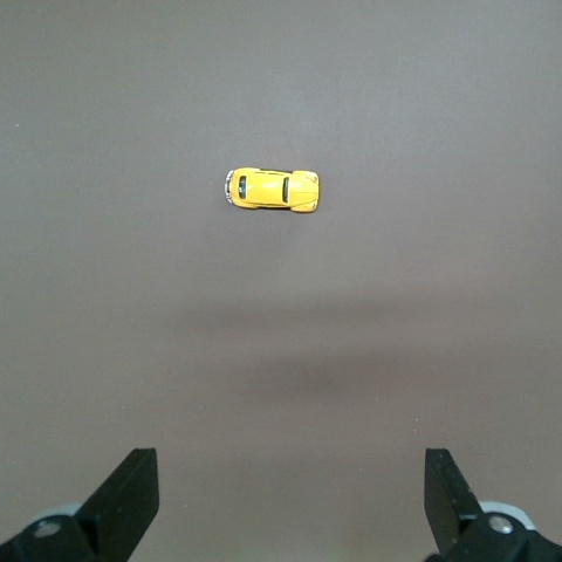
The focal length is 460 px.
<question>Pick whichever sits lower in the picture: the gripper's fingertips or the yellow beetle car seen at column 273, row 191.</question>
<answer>The gripper's fingertips are lower in the picture.</answer>
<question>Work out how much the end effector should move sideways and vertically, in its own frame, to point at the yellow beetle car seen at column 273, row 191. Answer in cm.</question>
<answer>It's 4.6 cm to the left and 13.9 cm up.</answer>
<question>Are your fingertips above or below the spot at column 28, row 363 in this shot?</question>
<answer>In the shot, the fingertips are below the spot at column 28, row 363.</answer>
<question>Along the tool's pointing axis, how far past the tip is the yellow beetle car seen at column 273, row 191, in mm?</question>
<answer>370 mm ahead.</answer>
